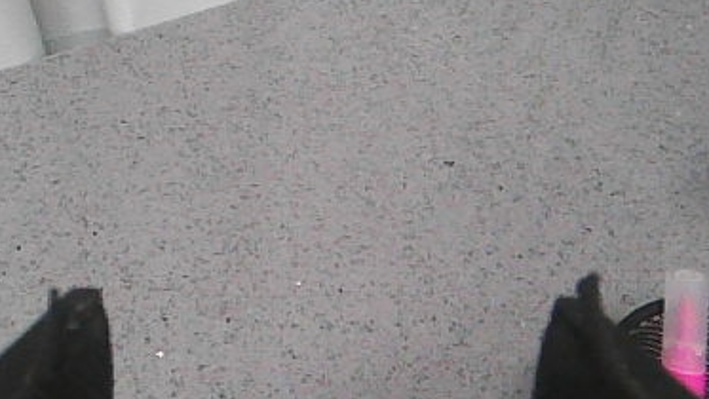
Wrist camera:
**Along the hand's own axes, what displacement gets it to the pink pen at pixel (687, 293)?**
Right by 12.9 centimeters, down by 11.2 centimeters, forward by 18.9 centimeters.

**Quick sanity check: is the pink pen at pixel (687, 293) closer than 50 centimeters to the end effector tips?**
Yes.

